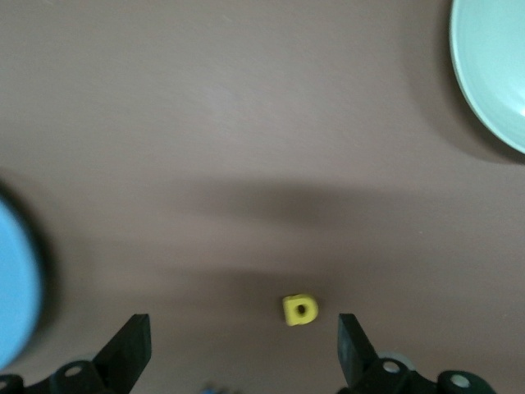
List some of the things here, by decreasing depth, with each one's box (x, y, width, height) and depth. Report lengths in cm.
1. yellow plastic piece: [283, 294, 35, 32]; 27.8 cm
2. small blue object: [0, 197, 43, 172]; 27.0 cm
3. blue plate: [450, 0, 75, 153]; 23.0 cm

